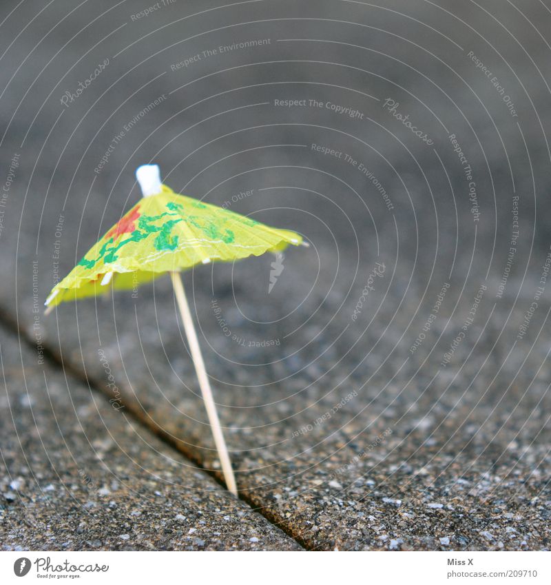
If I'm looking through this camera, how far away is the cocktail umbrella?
241 mm.
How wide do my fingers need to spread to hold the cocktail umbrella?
95 mm.
